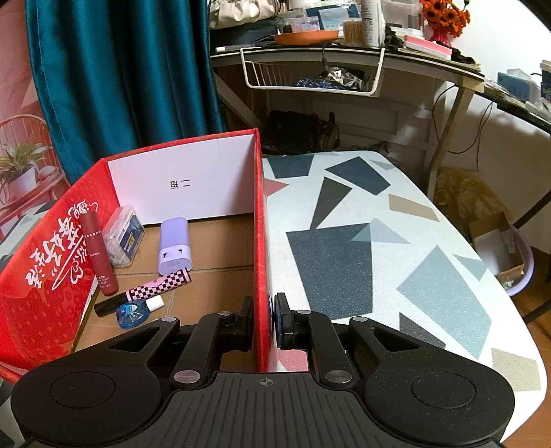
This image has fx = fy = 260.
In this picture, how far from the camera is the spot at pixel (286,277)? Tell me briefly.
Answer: Depth: 27.7 centimetres.
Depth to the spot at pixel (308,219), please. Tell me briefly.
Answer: It's 35.3 centimetres away.
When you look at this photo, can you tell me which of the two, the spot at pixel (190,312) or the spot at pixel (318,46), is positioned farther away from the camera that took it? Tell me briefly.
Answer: The spot at pixel (318,46), I'd say.
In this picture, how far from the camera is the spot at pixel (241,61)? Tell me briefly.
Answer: I'd estimate 55.0 centimetres.
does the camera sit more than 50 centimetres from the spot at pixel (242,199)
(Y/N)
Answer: N
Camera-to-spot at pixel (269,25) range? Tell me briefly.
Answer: The spot at pixel (269,25) sits about 59.0 centimetres away.
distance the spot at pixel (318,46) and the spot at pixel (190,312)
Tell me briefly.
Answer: My estimate is 56.0 centimetres.
